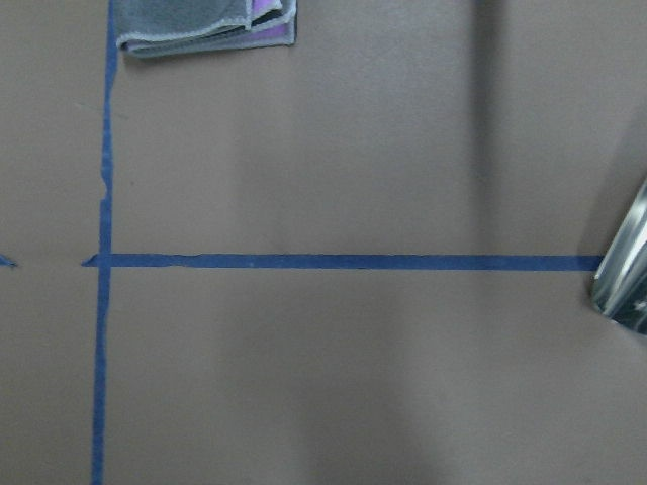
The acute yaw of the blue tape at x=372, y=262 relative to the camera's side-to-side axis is 0 degrees.
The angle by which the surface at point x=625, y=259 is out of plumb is 77 degrees.
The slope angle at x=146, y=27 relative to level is 10 degrees.
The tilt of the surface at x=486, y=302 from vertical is 90 degrees.
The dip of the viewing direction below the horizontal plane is 81 degrees.
